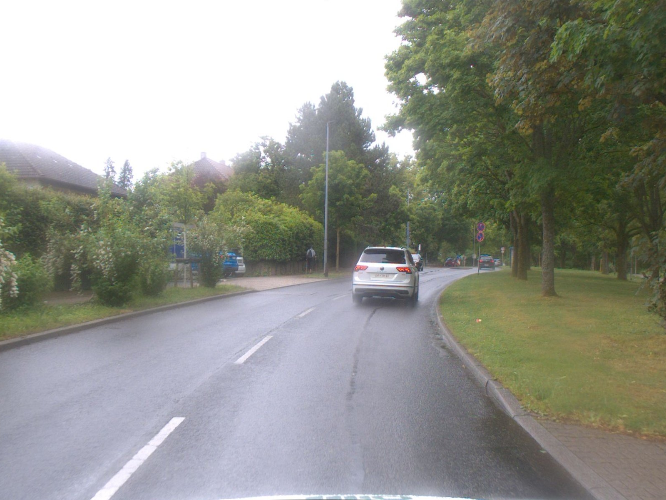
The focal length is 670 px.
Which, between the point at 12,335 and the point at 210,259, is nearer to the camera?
the point at 12,335

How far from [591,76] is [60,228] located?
46.3ft

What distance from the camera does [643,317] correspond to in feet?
45.9

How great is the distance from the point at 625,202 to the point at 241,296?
18.6 meters

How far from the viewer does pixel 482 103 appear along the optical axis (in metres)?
17.8

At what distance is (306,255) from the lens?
44.5m

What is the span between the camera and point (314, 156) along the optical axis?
49.3 meters

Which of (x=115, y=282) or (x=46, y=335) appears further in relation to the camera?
(x=115, y=282)

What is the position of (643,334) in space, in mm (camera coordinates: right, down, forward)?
(4729, 1224, 10325)

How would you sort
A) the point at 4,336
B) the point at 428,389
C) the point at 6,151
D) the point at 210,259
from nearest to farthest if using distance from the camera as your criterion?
the point at 428,389 → the point at 4,336 → the point at 210,259 → the point at 6,151

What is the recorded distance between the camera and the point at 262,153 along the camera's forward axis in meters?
56.3

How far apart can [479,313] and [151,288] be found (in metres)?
8.98

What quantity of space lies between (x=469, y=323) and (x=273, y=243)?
24.3 meters

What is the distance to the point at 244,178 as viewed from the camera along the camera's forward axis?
52905 millimetres

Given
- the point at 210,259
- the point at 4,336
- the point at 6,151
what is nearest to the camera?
the point at 4,336

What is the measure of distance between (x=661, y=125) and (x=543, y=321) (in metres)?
4.29

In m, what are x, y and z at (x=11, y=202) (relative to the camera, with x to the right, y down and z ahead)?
(-7.87, -1.10, 16.35)

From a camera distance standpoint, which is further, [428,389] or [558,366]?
[558,366]

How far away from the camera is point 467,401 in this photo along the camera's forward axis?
7184mm

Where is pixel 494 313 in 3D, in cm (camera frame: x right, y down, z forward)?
(365, 137, 1528)

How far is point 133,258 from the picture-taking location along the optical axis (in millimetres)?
15750

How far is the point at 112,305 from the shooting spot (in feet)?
51.4

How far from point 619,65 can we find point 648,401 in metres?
4.36
